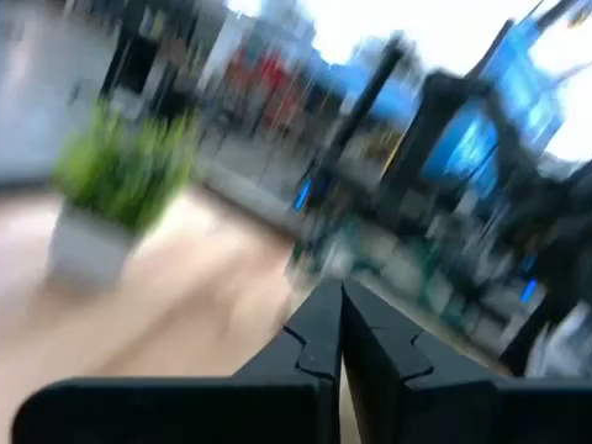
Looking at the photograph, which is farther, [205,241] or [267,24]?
[267,24]

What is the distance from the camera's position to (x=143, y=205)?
0.34 meters

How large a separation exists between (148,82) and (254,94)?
941mm

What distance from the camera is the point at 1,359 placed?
25.8cm

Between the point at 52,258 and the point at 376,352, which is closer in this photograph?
the point at 376,352

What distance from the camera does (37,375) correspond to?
0.849 ft

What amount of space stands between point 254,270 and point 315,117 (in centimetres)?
341.5

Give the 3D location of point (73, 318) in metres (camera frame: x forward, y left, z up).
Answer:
(0.315, 0.175, -0.076)

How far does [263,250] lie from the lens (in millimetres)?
599

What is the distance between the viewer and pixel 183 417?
1.40 inches

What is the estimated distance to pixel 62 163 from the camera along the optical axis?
13.10 inches

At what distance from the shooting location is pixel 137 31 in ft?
10.56

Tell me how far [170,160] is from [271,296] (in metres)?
0.22

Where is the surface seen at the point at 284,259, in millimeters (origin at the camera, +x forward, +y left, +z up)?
(605, 17, -57)

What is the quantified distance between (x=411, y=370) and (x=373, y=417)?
0.02 m

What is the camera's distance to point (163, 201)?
353 millimetres

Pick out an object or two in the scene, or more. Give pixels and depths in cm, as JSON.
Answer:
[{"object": "small green potted plant", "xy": [119, 185], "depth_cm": 33.5}]

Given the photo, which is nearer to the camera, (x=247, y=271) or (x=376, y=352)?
(x=376, y=352)
